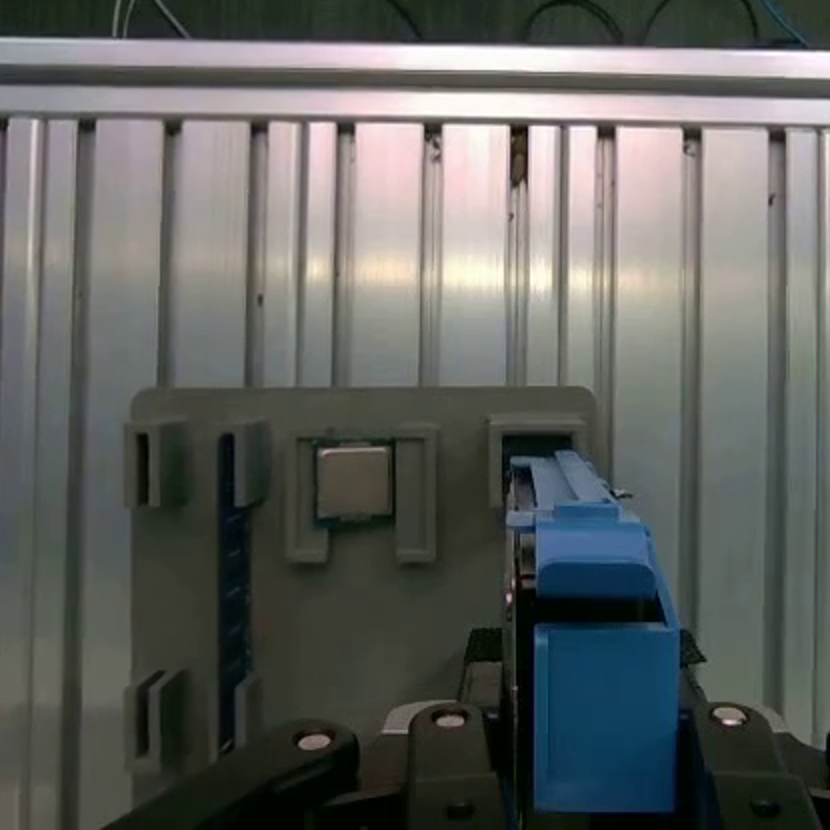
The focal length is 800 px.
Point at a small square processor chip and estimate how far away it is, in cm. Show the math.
Location: (353, 481)
Edges: (355, 443), (355, 521)
Apparent size = 521 - 443 = 78 px
Actual size ≈ 3.4 cm
Depth = focal length · actual size / apparent size = 800 · 3.4 / 78 = 34.9 cm
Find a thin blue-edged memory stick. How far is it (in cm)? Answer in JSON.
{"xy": [233, 571], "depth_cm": 33.4}
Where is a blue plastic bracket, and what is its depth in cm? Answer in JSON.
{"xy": [597, 671], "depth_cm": 11.6}
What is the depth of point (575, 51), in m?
0.37
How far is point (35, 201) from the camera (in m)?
0.36
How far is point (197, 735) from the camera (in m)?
0.34
